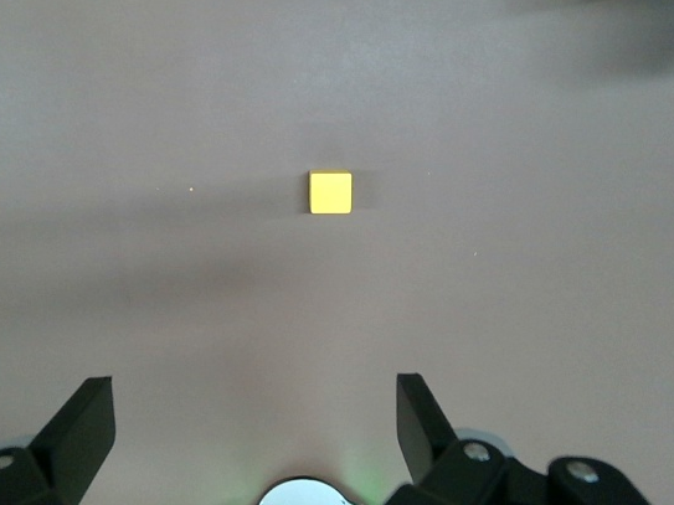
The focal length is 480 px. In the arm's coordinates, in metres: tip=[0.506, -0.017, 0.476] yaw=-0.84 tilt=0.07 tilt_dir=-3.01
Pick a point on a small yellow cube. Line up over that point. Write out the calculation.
Small yellow cube: at (329, 185)
Going straight down, the gripper lands at: (290, 190)
Gap right in the image ~ 0.048 m
Gap up in the image ~ 0.012 m
Image right, in the arm's axes = (cos(yaw), sin(yaw)) = (cos(-0.84), sin(-0.84)) = (0.667, -0.745)
Image up, in the arm's axes = (-sin(yaw), cos(yaw)) = (0.745, 0.667)
Move = gap right * image right + gap up * image up = 0.048 * (0.667, -0.745) + 0.012 * (0.745, 0.667) = (0.041, -0.028) m
Target = tip + move = (0.506, -0.017) + (0.041, -0.028) = (0.547, -0.045) m
Length of the move = sqrt(0.041**2 + (-0.028)**2) = 0.050 m
Lined up before the move (within 0.02 m)? 0.050 >= 0.02, so no
